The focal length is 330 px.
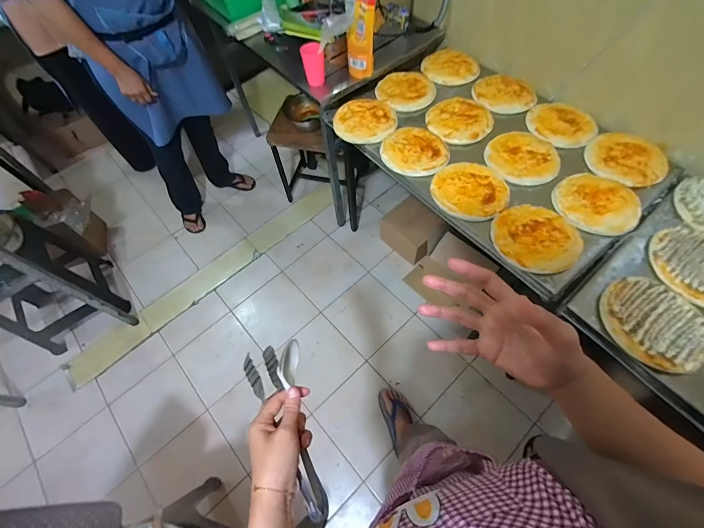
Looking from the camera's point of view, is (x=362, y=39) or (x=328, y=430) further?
(x=328, y=430)

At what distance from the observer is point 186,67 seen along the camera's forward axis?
1269 millimetres

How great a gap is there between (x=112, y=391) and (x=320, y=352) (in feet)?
3.04

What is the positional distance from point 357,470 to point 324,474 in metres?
0.12

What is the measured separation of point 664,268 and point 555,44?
83.5 centimetres

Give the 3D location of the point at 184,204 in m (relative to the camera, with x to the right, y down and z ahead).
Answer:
(-0.933, -0.331, 1.848)

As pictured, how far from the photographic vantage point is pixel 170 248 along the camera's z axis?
1774 mm

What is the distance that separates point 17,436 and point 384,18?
2236 mm

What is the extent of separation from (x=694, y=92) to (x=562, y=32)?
0.42 m

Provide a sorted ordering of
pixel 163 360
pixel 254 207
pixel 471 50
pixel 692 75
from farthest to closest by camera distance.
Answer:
pixel 254 207, pixel 163 360, pixel 471 50, pixel 692 75

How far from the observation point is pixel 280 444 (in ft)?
1.21

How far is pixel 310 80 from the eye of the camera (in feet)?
3.75

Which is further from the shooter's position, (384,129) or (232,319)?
(232,319)

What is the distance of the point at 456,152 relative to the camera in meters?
1.03

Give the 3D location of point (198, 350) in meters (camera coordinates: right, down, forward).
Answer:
(-0.687, 0.389, 1.487)

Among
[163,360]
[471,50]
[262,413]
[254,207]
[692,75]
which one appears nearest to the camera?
[262,413]

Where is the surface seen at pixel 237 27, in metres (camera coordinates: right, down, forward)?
(-0.461, -0.952, 1.336)

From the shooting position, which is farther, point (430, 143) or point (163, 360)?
point (163, 360)

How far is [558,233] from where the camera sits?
0.81 meters

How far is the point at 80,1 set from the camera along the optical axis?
999 mm

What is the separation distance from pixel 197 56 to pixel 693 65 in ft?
5.31

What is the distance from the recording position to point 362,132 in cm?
103.6

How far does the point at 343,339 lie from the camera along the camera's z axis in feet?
4.72
